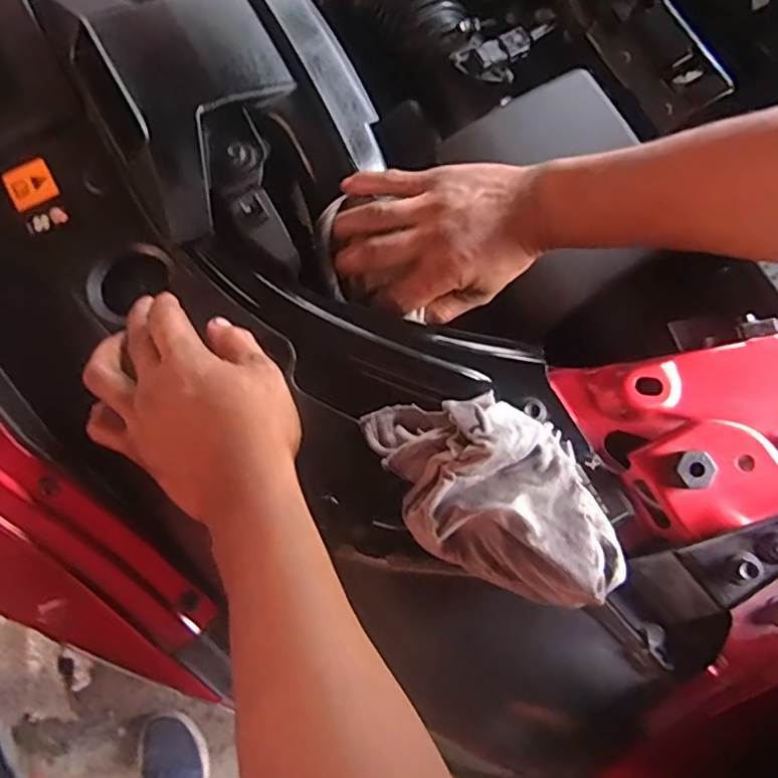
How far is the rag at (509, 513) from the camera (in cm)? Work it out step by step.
Endpoints: (362, 418), (623, 582)
Physical size ≈ 17.5 cm
Size in the image = √((623 - 362)² + (582 - 418)²) = 308 px
Focal length ≈ 610 px
Distance = focal length × physical size / size in the image = 610 × 17.5 / 308 = 34.7 cm
